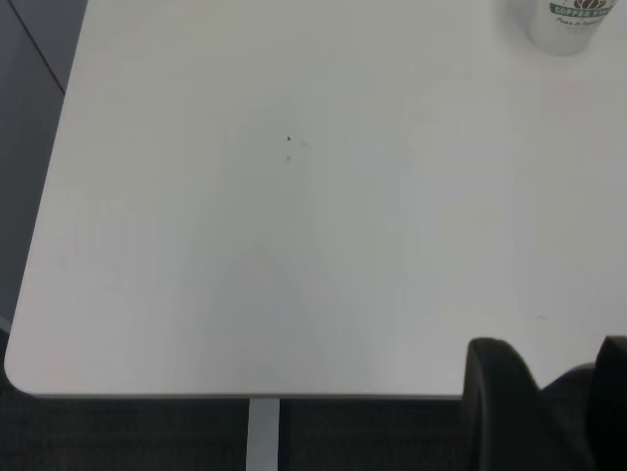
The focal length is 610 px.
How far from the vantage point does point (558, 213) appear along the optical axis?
0.520 meters

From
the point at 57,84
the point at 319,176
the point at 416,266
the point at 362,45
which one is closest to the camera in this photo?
the point at 416,266

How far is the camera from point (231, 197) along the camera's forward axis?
0.536m

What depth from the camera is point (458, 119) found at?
0.566 m

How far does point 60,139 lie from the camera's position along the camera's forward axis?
569mm

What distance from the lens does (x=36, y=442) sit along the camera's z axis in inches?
50.12

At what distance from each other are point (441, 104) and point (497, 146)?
0.220 ft

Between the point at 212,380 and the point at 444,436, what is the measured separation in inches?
35.73

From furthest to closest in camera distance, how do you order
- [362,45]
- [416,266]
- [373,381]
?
[362,45] → [416,266] → [373,381]

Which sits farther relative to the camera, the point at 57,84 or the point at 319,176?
the point at 57,84

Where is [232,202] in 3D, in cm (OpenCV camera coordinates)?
(-7.1, -2.9, 53.4)

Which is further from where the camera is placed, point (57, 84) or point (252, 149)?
point (57, 84)

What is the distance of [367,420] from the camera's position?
1266 mm

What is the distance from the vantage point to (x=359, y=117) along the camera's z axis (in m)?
0.571

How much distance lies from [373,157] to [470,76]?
0.433ft

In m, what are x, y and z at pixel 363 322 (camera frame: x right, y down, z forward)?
(0.040, 0.069, 0.483)

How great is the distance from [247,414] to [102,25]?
88.3 cm

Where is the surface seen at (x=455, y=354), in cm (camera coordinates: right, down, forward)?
(10.9, 9.2, 46.9)

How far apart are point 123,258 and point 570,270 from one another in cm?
36.8

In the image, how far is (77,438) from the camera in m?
1.274

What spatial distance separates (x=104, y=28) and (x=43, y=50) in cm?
38.7

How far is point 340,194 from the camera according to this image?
1.754ft

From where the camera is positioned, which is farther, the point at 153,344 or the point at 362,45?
the point at 362,45
